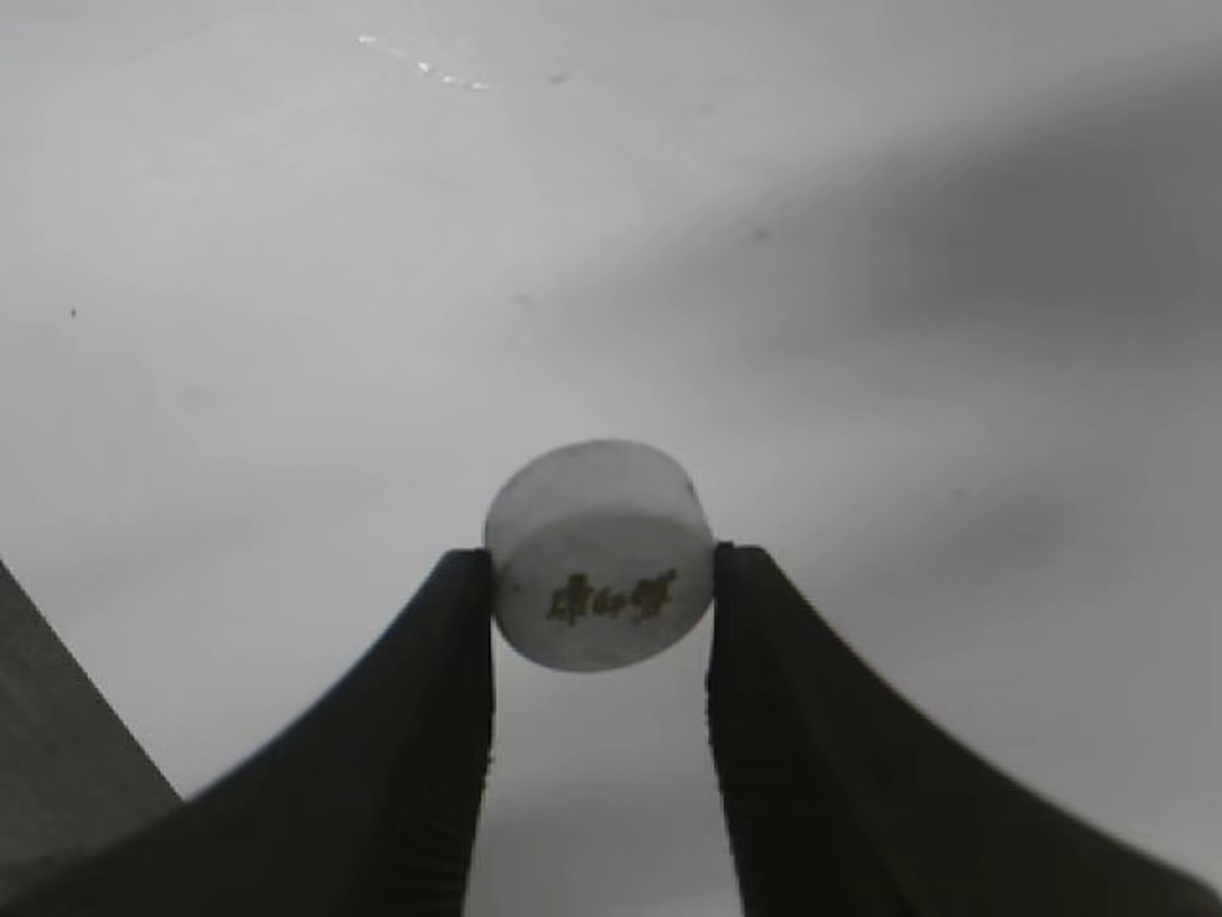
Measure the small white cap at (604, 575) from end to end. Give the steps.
True size ≈ 2.8 cm
Opposite edges: (583, 442), (619, 668)
Apparent size = √((619 − 583)² + (668 − 442)²) = 229 px
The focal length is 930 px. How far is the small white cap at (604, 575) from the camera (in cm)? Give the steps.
Distance from the camera = focal length × true size ÷ apparent size = 930 × 2.8 ÷ 229 = 11.4 cm
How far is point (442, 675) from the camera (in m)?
0.09
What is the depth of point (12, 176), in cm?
20.2
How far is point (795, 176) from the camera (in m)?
0.18
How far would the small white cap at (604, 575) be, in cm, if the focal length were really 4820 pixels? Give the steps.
Distance from the camera = focal length × true size ÷ apparent size = 4820 × 2.8 ÷ 229 = 58.9 cm
